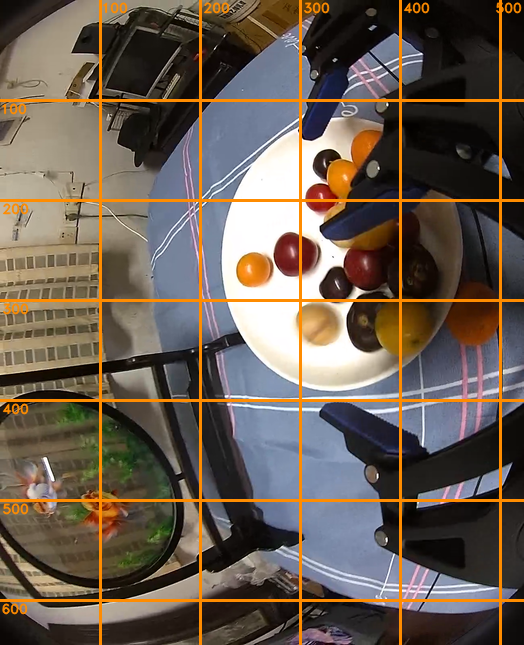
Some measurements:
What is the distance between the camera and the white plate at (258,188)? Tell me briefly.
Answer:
Roughly 25.8 cm from the viewpoint.
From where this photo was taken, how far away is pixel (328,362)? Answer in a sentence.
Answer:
The depth is 21.8 cm.
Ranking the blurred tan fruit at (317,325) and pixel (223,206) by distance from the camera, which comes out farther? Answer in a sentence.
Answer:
Pixel (223,206), it's more distant.
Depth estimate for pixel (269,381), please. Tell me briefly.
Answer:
Estimated at 30.2 cm.
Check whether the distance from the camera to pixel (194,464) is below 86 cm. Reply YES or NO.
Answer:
YES
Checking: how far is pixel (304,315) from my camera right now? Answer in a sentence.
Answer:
It's 20.8 cm away.
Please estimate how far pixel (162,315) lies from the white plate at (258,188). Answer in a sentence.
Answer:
It's about 33.7 cm.
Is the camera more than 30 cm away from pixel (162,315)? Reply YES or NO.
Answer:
YES
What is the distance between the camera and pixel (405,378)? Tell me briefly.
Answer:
17.5 cm, roughly.
